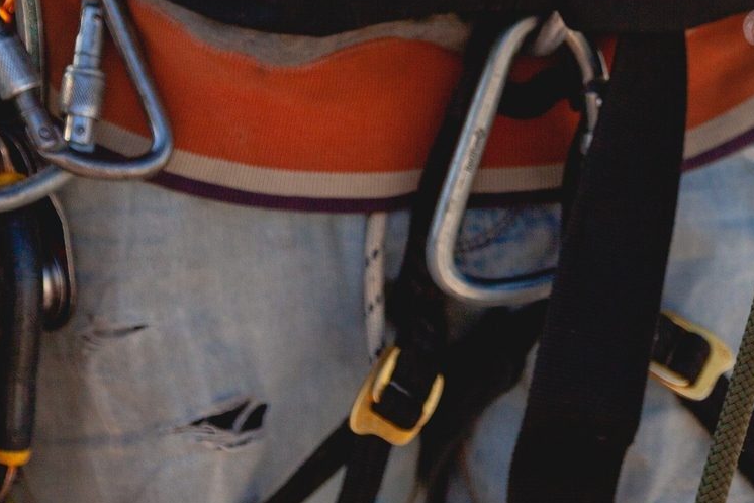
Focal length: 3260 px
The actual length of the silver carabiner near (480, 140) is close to 0.11 m.
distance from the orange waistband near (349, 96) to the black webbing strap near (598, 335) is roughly 0.13 m
